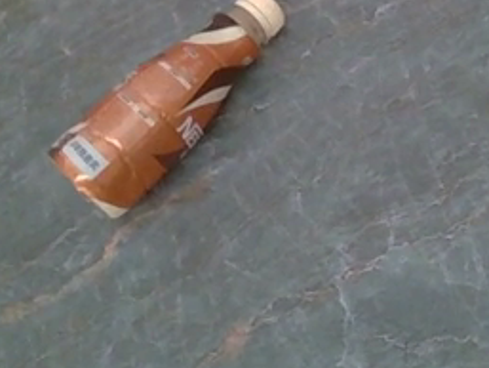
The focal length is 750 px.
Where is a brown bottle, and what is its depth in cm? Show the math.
Position in the image: (153, 121)
Opposite edges: (77, 188), (279, 5)
Apparent span = √((279 − 77)² + (188 − 5)²) = 273 px
True span ≈ 16.3 cm
Distance from the camera = focal length × true span ÷ apparent span = 750 × 16.3 ÷ 273 = 44.8 cm
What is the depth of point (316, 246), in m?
0.391
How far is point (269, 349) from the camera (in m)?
0.372
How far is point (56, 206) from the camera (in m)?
0.491
